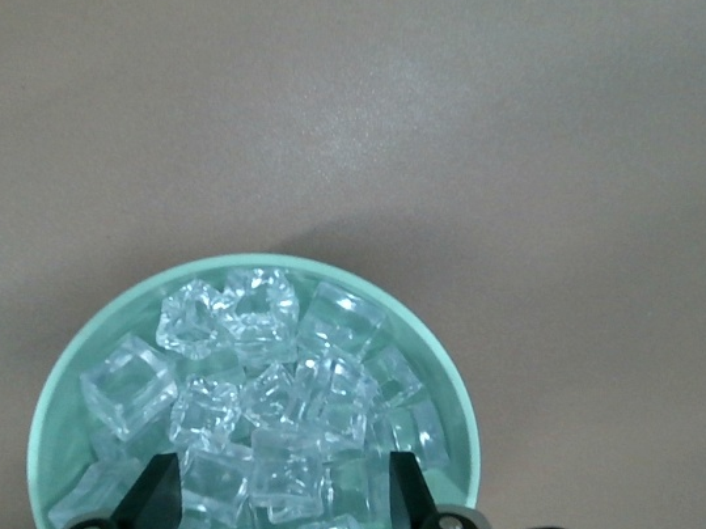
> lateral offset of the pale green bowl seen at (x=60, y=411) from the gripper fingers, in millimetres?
67 mm to the left
